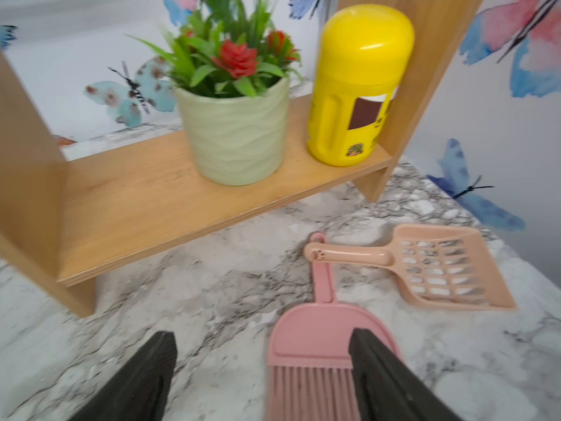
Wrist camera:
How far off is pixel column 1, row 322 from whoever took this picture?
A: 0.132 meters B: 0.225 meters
B
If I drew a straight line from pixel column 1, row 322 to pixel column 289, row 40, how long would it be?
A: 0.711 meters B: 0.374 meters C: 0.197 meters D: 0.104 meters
B
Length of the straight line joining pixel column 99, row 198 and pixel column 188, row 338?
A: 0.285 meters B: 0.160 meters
B
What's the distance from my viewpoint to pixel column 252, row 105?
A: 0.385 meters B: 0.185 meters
B
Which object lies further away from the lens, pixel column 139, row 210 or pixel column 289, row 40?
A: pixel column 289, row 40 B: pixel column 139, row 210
B
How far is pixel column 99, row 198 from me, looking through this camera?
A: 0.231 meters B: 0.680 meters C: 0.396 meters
A
